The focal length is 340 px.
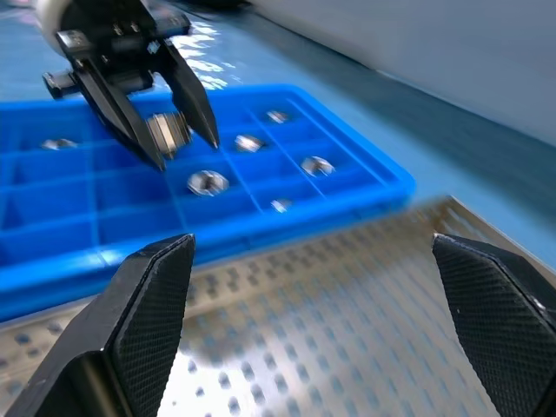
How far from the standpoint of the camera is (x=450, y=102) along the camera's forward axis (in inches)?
23.30

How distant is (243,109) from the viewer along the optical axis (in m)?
0.39

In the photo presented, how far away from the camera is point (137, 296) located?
6.7 centimetres

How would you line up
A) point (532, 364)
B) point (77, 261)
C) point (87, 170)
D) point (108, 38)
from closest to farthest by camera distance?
point (532, 364) → point (77, 261) → point (108, 38) → point (87, 170)

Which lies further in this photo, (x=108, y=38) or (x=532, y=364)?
(x=108, y=38)

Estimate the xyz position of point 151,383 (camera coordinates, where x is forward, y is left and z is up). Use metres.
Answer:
(0.069, 0.025, -0.036)

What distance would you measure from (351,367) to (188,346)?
99 mm

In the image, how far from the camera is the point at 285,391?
0.19 m

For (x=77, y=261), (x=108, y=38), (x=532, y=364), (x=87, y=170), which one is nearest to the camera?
(x=532, y=364)

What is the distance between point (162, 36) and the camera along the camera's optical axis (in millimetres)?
232

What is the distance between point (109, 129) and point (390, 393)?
9.22 inches

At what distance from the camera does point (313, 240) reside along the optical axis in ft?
0.87

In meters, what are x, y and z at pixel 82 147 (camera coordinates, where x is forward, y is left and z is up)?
(0.278, 0.156, 0.051)

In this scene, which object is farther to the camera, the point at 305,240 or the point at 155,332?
the point at 305,240

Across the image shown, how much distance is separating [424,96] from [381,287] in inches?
17.95

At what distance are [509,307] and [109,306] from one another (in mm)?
80

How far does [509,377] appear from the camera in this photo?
69 millimetres

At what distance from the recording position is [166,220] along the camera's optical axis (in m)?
0.24

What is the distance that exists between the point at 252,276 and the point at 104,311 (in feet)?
0.59

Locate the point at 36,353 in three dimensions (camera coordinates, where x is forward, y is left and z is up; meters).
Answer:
(0.174, 0.122, -0.075)

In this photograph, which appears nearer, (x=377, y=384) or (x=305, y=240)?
(x=377, y=384)

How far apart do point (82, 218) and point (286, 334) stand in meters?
0.15

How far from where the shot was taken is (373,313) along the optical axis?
236mm
